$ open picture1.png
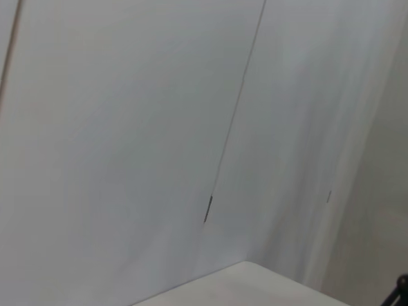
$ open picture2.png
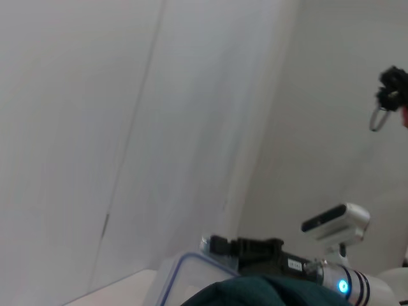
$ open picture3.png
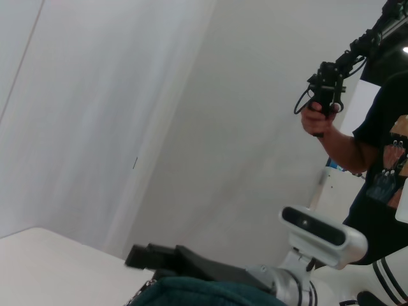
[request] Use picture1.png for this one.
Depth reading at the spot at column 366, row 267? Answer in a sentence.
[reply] The distance from the camera to the spot at column 366, row 267 is 158.6 centimetres.
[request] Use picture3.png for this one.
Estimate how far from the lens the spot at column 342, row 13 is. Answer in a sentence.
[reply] Relative to the camera, the spot at column 342, row 13 sits at a depth of 154.1 centimetres.
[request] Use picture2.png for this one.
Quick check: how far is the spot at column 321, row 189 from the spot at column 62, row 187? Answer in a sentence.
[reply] The spot at column 62, row 187 lies at a distance from the spot at column 321, row 189 of about 128.2 centimetres.
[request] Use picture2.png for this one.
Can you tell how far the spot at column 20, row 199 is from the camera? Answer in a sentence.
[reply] The distance between the lens and the spot at column 20, row 199 is 47.2 centimetres.
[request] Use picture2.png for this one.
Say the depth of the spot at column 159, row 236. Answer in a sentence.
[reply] The spot at column 159, row 236 lies at roughly 91.0 centimetres from the camera.
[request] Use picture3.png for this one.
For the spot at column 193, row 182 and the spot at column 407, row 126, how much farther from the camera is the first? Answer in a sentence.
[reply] From the viewpoint, the spot at column 193, row 182 is farther than the spot at column 407, row 126 by approximately 73.1 centimetres.
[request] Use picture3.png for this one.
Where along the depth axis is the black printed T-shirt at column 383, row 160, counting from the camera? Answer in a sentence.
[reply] Along the camera's viewing axis, the black printed T-shirt at column 383, row 160 is 93.9 centimetres out.
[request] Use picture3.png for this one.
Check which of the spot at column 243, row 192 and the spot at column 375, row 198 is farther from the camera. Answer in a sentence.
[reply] Between the spot at column 375, row 198 and the spot at column 243, row 192, the one that lies farther from the camera is the spot at column 243, row 192.
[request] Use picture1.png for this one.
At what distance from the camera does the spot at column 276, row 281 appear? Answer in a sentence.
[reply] Looking through the camera, the spot at column 276, row 281 is about 80.1 centimetres away.
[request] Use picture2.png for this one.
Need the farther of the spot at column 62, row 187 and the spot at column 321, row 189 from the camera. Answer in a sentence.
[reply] Of the spot at column 62, row 187 and the spot at column 321, row 189, the more remote from the camera is the spot at column 321, row 189.
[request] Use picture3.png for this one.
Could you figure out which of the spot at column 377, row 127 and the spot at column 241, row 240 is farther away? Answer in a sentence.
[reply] Depth comparison of the spot at column 377, row 127 and the spot at column 241, row 240: the farther is the spot at column 241, row 240.
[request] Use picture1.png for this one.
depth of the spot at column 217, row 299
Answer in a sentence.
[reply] The spot at column 217, row 299 sits 64.8 centimetres from the camera.
